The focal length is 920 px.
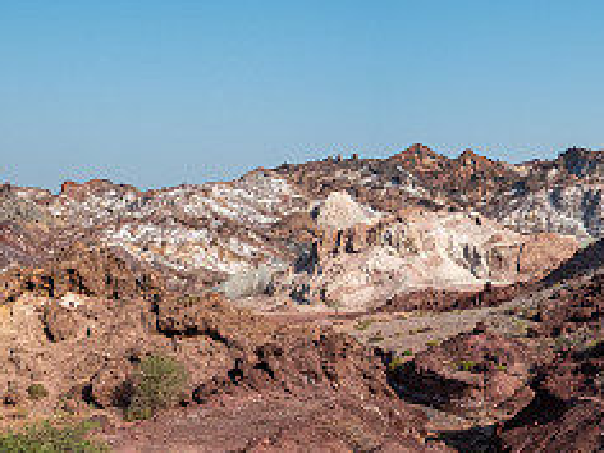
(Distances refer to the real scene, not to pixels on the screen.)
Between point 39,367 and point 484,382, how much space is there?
12154 mm

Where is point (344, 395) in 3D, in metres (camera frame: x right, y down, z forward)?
(1.16, 4.31, 23.14)

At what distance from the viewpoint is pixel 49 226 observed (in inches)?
3241

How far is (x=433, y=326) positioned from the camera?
40163 mm

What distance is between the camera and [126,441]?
728 inches

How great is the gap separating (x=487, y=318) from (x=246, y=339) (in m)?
15.4

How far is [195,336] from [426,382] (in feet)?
23.5

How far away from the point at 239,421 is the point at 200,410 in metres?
1.17

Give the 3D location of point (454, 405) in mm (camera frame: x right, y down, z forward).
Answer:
(4504, 5234, 26084)

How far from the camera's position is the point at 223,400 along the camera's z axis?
846 inches

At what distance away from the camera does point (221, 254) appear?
73208 mm

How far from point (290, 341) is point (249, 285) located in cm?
4124

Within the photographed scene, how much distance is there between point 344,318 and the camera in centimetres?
4770

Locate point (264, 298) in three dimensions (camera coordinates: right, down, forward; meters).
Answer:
(-2.07, 4.65, 59.05)

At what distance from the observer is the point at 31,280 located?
26.8 meters

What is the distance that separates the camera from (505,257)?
202 feet

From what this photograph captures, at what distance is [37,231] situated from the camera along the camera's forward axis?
74.5 meters
